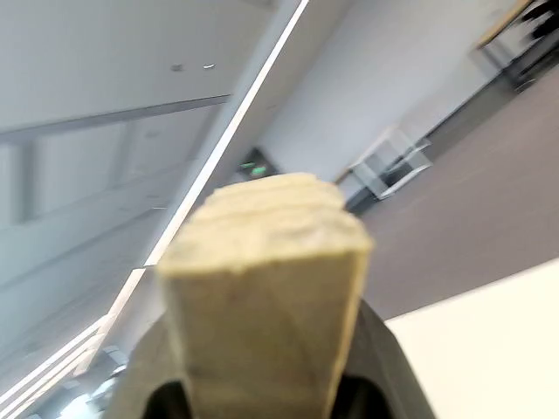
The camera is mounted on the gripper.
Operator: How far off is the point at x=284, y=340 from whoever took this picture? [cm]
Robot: 5.4
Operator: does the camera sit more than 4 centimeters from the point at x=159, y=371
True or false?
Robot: True.
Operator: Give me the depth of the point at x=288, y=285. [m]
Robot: 0.051
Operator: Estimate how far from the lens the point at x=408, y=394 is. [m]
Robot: 0.056
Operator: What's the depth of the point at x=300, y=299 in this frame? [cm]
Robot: 5.2
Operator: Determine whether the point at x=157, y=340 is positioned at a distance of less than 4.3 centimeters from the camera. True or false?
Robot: False.
